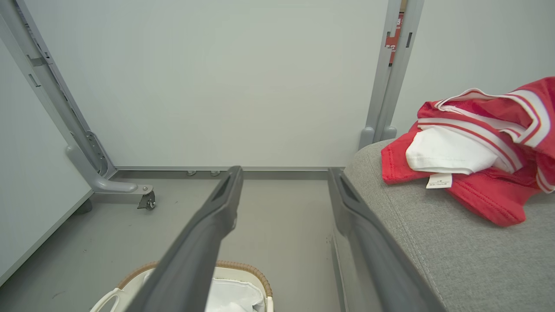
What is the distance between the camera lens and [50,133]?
600 mm

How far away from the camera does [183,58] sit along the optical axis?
600 mm

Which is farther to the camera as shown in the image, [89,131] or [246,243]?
[89,131]

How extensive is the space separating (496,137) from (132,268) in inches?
32.91

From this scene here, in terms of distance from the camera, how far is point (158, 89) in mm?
657

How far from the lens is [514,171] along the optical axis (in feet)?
0.795

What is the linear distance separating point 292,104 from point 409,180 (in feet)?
1.469

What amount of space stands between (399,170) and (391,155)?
37 millimetres

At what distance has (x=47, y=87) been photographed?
2.005 feet

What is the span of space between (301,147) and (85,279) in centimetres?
76.3

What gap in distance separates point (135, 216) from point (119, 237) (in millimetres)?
91

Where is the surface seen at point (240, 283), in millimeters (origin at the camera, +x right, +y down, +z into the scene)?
(-76, 223, 418)

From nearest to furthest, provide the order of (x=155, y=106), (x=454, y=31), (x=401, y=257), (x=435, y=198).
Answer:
(x=401, y=257)
(x=435, y=198)
(x=454, y=31)
(x=155, y=106)

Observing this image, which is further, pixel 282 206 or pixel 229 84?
pixel 282 206

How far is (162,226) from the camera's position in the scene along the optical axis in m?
0.713

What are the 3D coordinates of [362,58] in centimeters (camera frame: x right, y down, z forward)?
(22.8, -30.8, 56.9)

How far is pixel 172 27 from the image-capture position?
554 millimetres

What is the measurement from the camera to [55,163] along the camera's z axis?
0.616 metres

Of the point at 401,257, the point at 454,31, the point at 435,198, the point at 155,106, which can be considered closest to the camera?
the point at 401,257

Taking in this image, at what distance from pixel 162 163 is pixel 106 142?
0.721ft

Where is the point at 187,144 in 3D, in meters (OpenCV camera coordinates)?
(-0.335, -0.101, 0.772)

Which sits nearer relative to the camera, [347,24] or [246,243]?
[347,24]

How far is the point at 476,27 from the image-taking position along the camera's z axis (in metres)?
0.495
